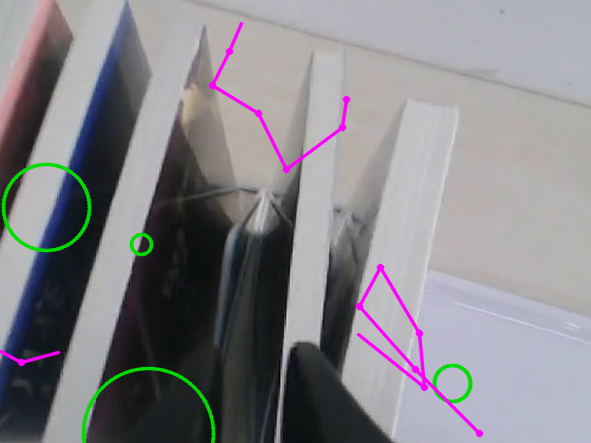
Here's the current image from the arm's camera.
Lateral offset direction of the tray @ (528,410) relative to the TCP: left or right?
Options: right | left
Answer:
right
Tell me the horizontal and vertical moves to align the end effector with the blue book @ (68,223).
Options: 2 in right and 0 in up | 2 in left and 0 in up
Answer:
2 in left and 0 in up
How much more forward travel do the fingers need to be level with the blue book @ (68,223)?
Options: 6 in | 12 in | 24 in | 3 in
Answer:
3 in
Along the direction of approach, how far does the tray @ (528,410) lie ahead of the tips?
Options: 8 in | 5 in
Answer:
8 in
